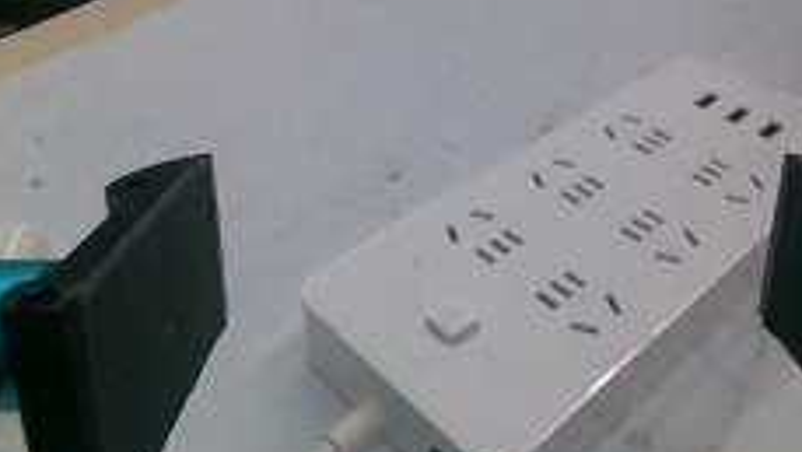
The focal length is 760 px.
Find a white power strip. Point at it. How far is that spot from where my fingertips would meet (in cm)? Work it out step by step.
Where the fingertips would meet: pixel (492, 243), depth: about 11.4 cm
White power strip: pixel (523, 306), depth: about 22.4 cm
Ahead = object depth - fingertip depth = 22.4 - 11.4 = 11.0 cm
Right of the fingertips: about 1.8 cm
Down from the fingertips: about 2.6 cm
Distance = sqrt(ahead^2 + right^2 + down^2) = sqrt(11.0^2 + 1.8^2 + 2.6^2) = 11.4 cm
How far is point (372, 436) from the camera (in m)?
0.209
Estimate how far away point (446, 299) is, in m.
0.226
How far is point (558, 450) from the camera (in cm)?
20.1
